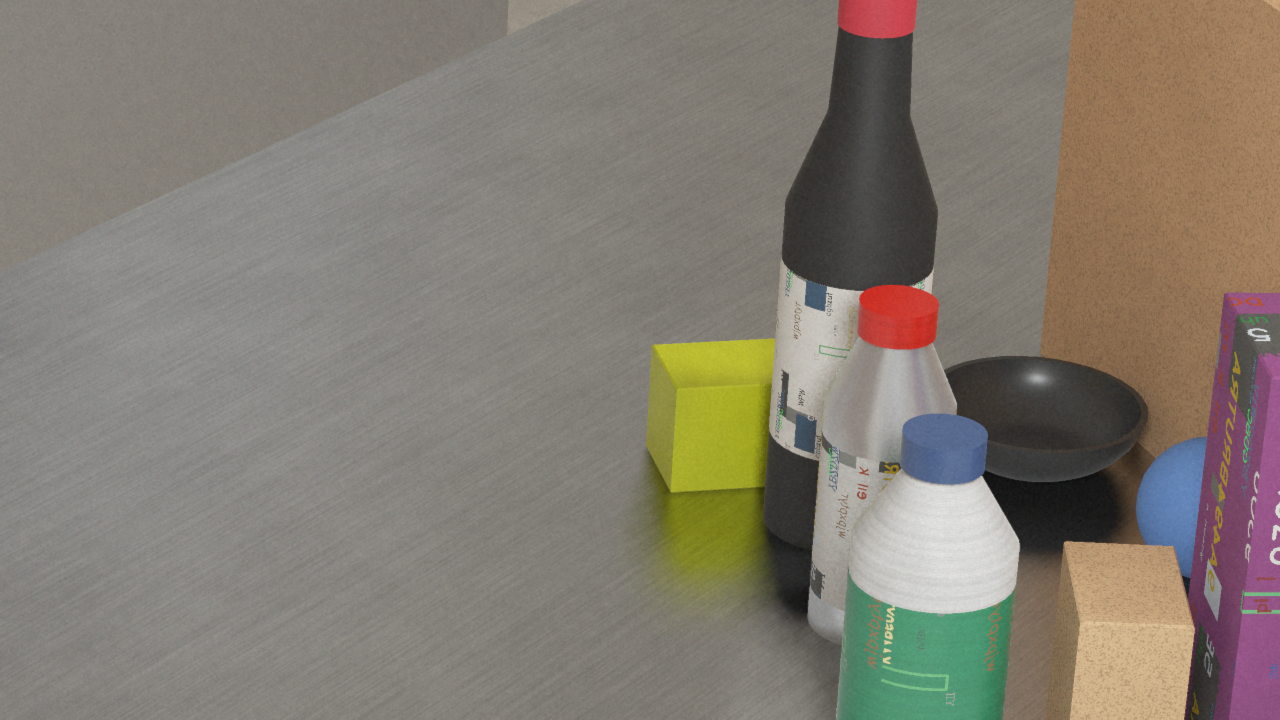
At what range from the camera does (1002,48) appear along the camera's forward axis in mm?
2263

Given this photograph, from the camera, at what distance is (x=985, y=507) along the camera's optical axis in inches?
60.01

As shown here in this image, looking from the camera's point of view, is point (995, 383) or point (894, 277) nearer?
point (894, 277)

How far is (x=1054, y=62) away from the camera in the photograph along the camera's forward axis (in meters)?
2.249

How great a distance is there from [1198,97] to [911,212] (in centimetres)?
15.1

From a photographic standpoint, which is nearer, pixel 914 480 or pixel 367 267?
pixel 914 480

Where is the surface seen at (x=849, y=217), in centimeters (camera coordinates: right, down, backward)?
(8.1, -5.5, -167.7)

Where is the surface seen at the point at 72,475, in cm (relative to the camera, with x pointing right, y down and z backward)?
(-23.0, 4.7, -176.4)

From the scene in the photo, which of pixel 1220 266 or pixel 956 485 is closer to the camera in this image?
pixel 956 485

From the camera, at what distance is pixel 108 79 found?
2844mm

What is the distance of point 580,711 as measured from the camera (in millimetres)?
1610

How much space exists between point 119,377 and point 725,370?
0.874 feet

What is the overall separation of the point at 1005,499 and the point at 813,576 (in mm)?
145

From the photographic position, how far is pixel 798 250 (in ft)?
5.557

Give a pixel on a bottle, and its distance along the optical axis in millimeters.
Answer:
(844, 242), 1680 millimeters

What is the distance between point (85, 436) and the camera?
1.797 m

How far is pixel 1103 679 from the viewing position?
5.040 feet

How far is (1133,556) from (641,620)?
20.8 centimetres
